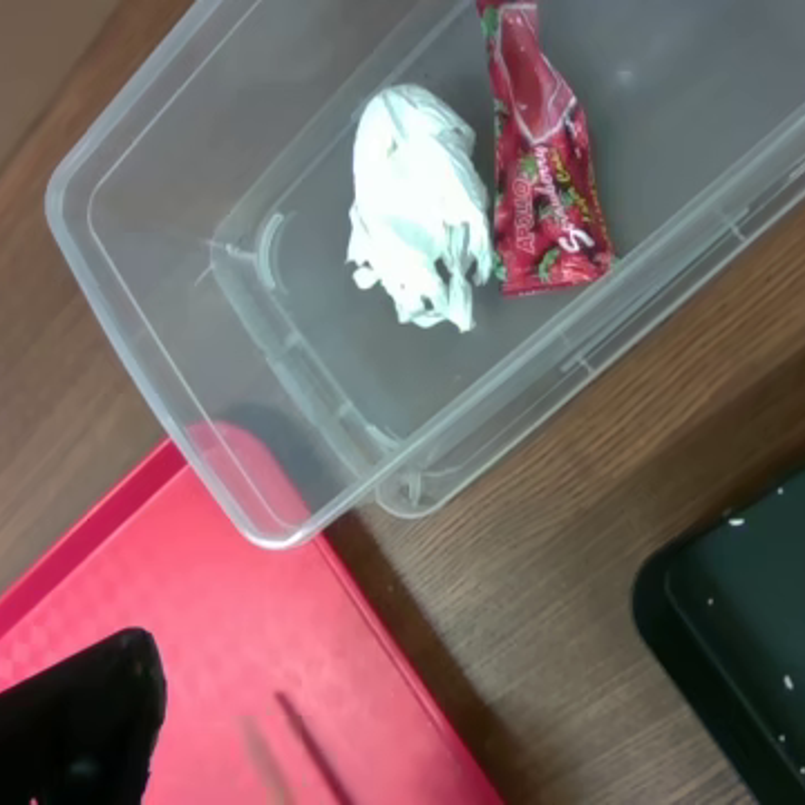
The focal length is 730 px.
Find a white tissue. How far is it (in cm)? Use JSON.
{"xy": [419, 191], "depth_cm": 31.8}
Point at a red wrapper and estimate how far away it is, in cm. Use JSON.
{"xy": [553, 242], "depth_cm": 31.1}
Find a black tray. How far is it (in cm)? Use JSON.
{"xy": [736, 602], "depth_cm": 30.5}
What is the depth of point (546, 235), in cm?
31.1
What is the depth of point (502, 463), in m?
0.340
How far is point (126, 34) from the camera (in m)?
0.407
